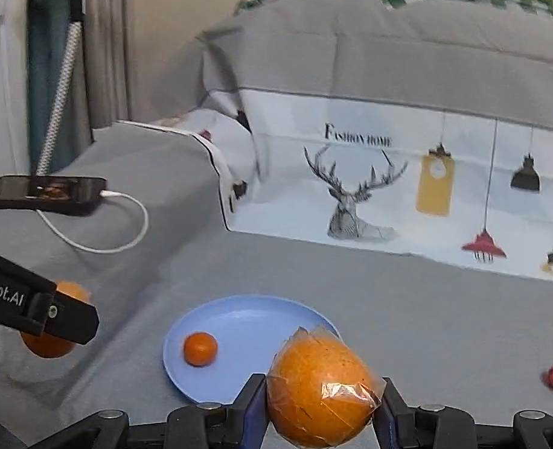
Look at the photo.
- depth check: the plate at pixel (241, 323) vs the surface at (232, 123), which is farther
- The surface at (232, 123)
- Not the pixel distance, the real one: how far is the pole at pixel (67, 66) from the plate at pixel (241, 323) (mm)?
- 686 mm
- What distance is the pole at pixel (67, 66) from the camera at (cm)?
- 84.9 cm
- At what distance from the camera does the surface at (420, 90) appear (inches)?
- 30.8 in
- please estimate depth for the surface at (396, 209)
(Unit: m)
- 0.798 m
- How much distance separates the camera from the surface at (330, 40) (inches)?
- 32.5 in
